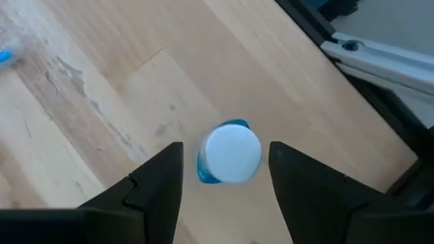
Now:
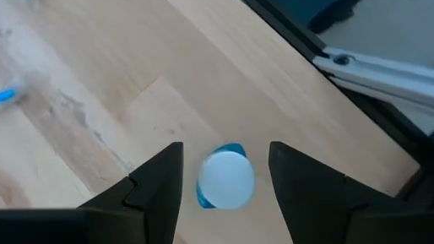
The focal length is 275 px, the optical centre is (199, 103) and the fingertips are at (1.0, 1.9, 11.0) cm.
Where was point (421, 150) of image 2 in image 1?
[420, 142]
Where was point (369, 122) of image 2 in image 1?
[371, 110]
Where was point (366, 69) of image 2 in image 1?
[375, 56]
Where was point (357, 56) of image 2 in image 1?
[366, 42]
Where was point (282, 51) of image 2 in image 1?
[290, 33]
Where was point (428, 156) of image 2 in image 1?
[426, 149]
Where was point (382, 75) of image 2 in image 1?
[391, 63]
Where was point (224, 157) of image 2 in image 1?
[229, 130]
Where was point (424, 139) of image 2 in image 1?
[423, 131]
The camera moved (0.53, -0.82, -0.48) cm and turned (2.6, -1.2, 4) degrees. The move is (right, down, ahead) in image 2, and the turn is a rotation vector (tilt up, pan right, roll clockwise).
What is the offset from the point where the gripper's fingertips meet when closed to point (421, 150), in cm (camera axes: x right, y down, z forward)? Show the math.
In image 1: (420, 142)
Lens distortion: small
Without the rotation = (420, 142) rotated by (-2.6, 1.2, -4) degrees = (434, 139)
Shift in x = 434 − 421 = 13 px
Pixels from centre = 434 − 199 = 235 px
Depth = (focal length × move right − pixels from centre × move ahead) ÷ shift = (275 × 0.53 − 235 × (-0.48)) ÷ 13 = (145.75 − (-112.8)) ÷ 13 = 258.55 ÷ 13 = 19.9 cm
Right of the camera ≈ 16.3 cm
Down from the camera ≈ 3.5 cm
From the fingertips = (right, down, depth) − fingertips = (16.3, 3.5, 19.9) − (1.0, 1.9, 11.0) = (15.3, 1.6, 8.9) cm
Between the fingers? no
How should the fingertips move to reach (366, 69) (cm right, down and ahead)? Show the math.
In image 1: (375, 56)
Lens distortion: small
Without the rotation = (375, 56) rotated by (-2.6, 1.2, -4) degrees = (378, 56)
Shift in y = 56 − 69 = -13 px
Pixels from centre = 56 − 103 = -47 px
Depth = (focal length × move down − pixels from centre × move ahead) ÷ shift = (275 × (-0.82) − (-47) × (-0.48)) ÷ (-13) = (-225.5 − 22.56) ÷ (-13) = -248.06 ÷ (-13) = 19.1 cm
Right of the camera = (x − centre x) × depth ÷ focal length = (366 − 199) × 19.1 ÷ 275 = 11.6 cm
Down from the camera = (y − centre y) × depth ÷ focal length = (69 − 103) × 19.1 ÷ 275 = -2.4 cm
From the fingertips = (right, down, depth) − fingertips = (11.6, -2.4, 19.1) − (1.0, 1.9, 11.0) = (10.6, -4.3, 8.1) cm
Between the fingers? no
